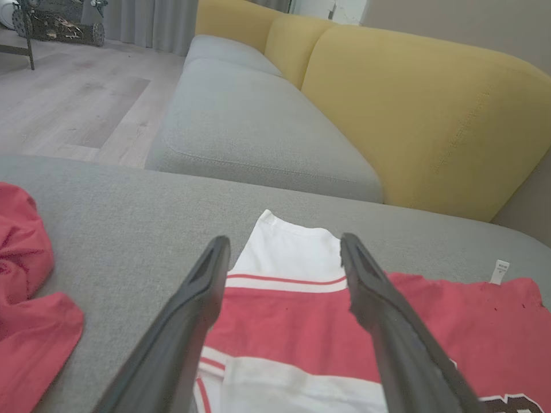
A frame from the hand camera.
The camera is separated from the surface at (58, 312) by 184mm.
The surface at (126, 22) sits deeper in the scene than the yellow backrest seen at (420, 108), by 2311mm.
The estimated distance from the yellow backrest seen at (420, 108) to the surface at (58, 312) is 774mm.
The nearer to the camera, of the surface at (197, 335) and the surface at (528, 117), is the surface at (197, 335).
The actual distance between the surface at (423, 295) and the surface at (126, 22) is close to 3797mm.
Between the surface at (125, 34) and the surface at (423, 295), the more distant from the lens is the surface at (125, 34).
